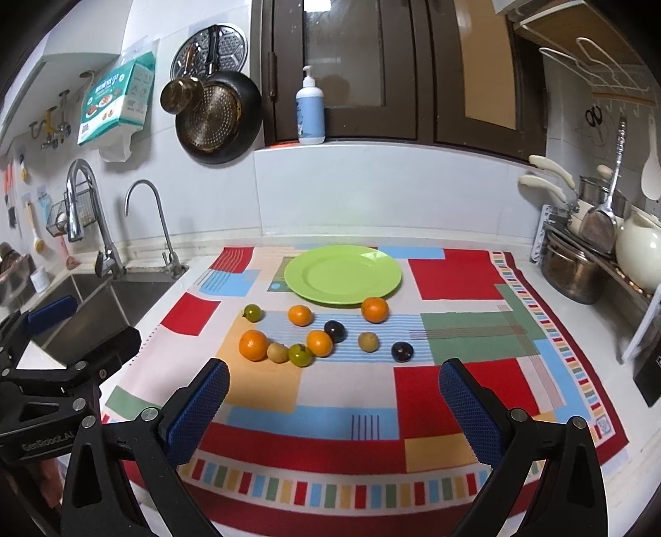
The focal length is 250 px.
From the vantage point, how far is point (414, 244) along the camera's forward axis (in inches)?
22.17

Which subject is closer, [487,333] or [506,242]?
[487,333]

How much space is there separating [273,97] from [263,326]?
20.31 inches

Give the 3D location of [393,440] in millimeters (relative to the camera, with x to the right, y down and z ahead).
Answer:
(60, 158, 217)

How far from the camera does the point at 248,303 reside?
427 millimetres

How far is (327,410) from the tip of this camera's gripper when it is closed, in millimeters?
160

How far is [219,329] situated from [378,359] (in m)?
0.244

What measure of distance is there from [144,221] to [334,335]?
66.9 centimetres

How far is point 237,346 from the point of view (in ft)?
1.108

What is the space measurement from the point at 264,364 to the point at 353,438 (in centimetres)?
14.9

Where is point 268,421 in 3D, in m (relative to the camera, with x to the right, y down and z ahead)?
(-0.071, 0.148, 0.239)

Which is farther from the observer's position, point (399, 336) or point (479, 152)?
point (479, 152)

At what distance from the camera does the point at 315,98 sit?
42.6 cm

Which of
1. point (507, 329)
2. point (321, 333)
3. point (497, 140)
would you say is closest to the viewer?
point (321, 333)

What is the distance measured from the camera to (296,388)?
27.8 cm

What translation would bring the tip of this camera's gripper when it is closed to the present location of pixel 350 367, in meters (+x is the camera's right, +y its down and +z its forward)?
(0.020, 0.068, 0.175)

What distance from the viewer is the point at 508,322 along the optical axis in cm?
35.5

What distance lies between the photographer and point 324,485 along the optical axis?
178 millimetres

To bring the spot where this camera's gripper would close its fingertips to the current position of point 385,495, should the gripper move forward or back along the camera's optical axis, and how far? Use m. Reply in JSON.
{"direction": "forward", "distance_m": 0.037}

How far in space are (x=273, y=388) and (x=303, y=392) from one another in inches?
1.44

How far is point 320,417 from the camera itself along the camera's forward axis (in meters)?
0.246

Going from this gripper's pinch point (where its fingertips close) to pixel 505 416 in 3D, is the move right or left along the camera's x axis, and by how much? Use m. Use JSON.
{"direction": "right", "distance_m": 0.056}

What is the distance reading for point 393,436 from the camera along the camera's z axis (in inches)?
8.71

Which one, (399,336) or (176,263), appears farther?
(176,263)

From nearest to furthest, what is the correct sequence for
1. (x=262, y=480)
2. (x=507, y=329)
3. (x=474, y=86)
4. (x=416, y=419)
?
(x=262, y=480)
(x=416, y=419)
(x=507, y=329)
(x=474, y=86)

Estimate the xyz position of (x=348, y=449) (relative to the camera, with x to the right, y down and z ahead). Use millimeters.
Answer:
(14, 162, 212)

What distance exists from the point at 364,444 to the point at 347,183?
483 millimetres
